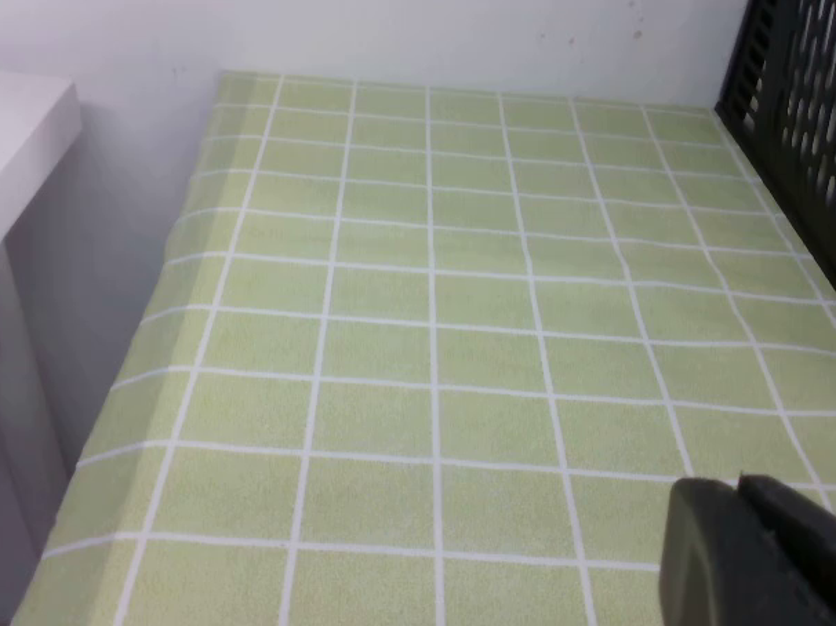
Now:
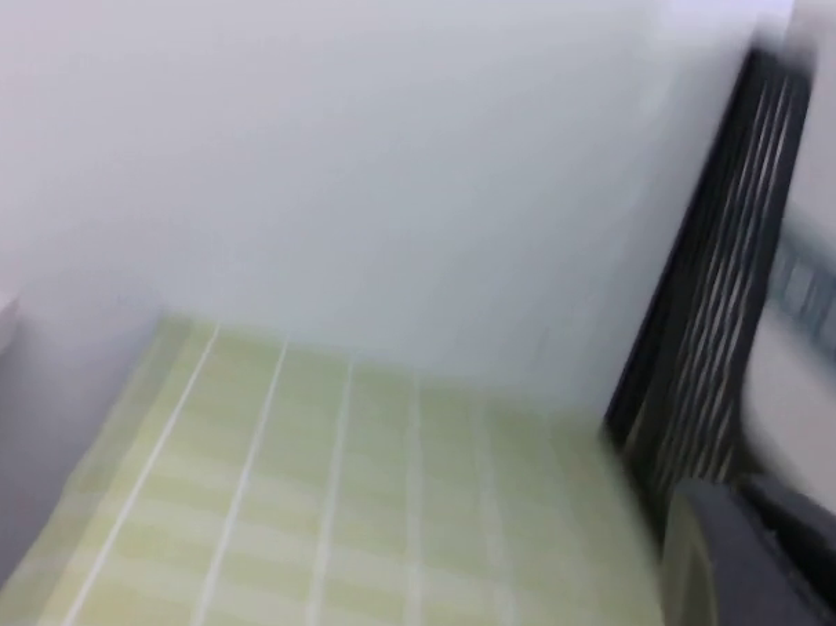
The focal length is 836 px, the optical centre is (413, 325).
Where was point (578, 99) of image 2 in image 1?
out of view
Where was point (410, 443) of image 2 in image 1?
[505, 161]
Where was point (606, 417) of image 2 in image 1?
[718, 103]
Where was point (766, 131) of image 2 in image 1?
out of view
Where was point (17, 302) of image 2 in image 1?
[75, 90]
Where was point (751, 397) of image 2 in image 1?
out of view
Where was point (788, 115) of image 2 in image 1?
out of view
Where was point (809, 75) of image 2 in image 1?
out of view
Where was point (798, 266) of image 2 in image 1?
out of view
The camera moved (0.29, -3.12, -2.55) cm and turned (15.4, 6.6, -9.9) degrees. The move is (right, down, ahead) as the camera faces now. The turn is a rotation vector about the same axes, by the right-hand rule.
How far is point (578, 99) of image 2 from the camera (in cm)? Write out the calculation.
Match in image 1: out of view, so can't triangulate
Depth ≈ 55.4 cm
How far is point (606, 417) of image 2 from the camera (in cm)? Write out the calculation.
Match in image 1: (718, 103)
Lens distortion: small
Without the rotation = (718, 103) rotated by (-15.4, -6.6, 9.9) degrees = (619, 379)
Parallax in y = 379 − 417 = -38 px
Pixels from centre = 379 − 325 = 54 px
Depth = (focal length × move down − pixels from centre × move ahead) ÷ parallax = (836 × (-3.12) − 54 × (-2.55)) ÷ (-38) = (-2608.32 − (-137.7)) ÷ (-38) = -2470.62 ÷ (-38) = 65.0 cm
